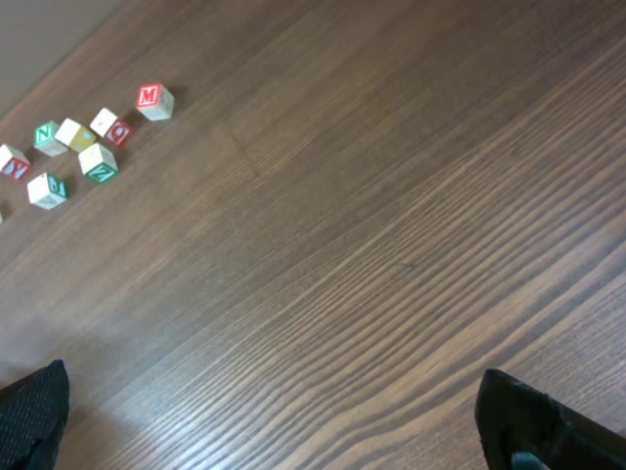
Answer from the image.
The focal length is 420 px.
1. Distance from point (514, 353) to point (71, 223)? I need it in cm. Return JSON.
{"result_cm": 48.0}
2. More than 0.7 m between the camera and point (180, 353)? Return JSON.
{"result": false}
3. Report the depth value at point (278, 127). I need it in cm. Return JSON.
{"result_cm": 45.2}
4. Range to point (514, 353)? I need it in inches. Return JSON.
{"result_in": 13.5}
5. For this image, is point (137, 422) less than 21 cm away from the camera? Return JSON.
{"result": false}
